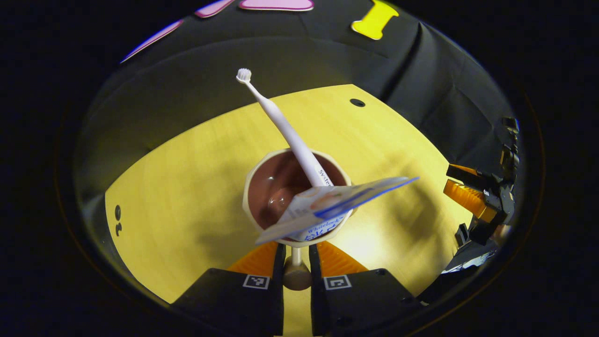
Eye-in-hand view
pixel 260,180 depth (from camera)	13.4 centimeters.
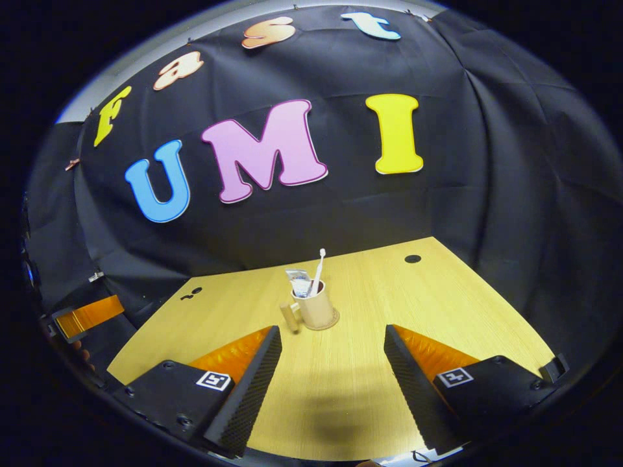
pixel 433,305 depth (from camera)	39.3 centimeters.
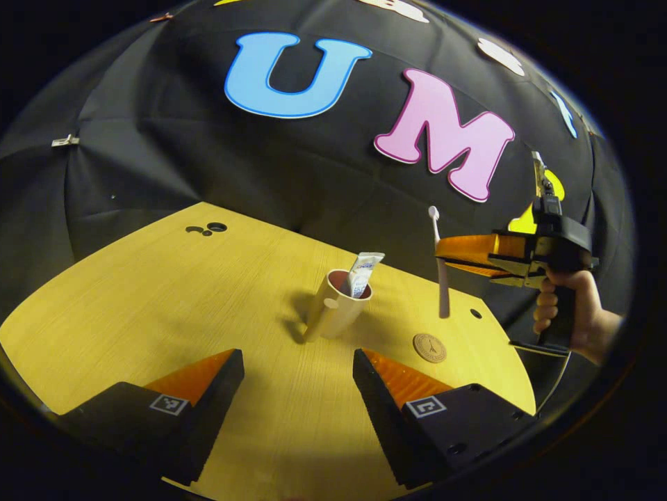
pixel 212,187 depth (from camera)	55.6 centimeters.
